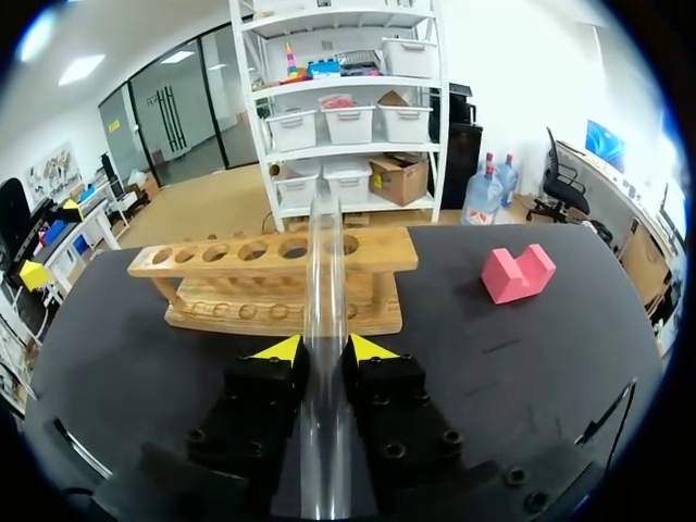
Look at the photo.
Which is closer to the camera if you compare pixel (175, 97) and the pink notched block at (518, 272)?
pink notched block at (518, 272)
